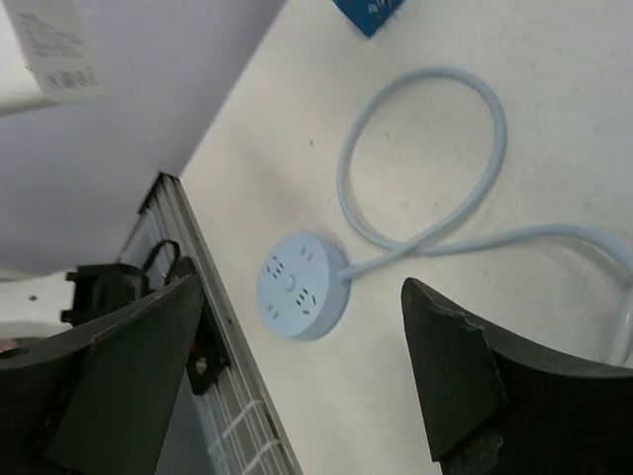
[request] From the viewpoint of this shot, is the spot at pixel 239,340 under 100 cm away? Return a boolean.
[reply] True
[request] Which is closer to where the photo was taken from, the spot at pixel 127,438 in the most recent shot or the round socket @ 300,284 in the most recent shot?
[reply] The spot at pixel 127,438 in the most recent shot
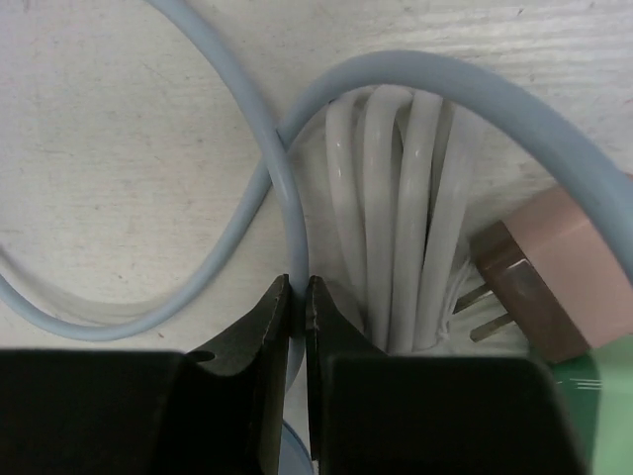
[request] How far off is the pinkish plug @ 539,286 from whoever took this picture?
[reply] 10.9 cm
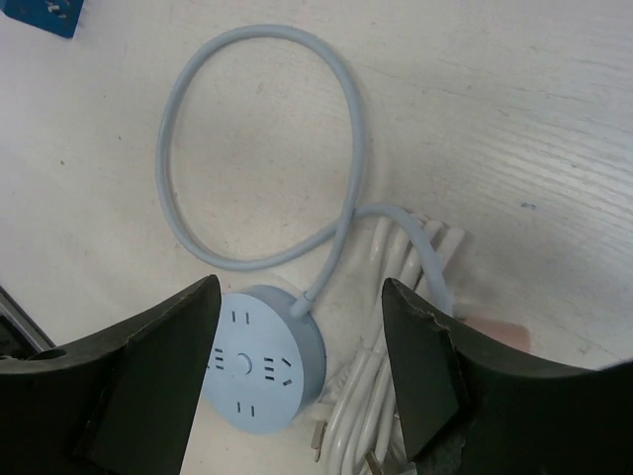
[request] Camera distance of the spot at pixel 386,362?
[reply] 21.6 cm
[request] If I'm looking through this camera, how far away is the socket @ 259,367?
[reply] 26.3 cm
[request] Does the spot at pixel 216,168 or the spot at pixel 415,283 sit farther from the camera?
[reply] The spot at pixel 216,168
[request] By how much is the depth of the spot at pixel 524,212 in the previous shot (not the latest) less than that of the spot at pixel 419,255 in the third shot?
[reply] 8.4 cm
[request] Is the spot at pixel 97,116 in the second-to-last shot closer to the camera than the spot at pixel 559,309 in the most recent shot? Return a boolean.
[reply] True
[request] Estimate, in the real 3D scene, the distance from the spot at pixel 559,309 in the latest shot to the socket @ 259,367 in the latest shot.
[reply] 18.4 cm
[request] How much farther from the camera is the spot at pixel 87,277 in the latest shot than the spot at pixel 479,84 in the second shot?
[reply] 30.2 cm
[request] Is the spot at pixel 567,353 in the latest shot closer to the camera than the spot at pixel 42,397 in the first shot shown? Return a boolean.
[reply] False
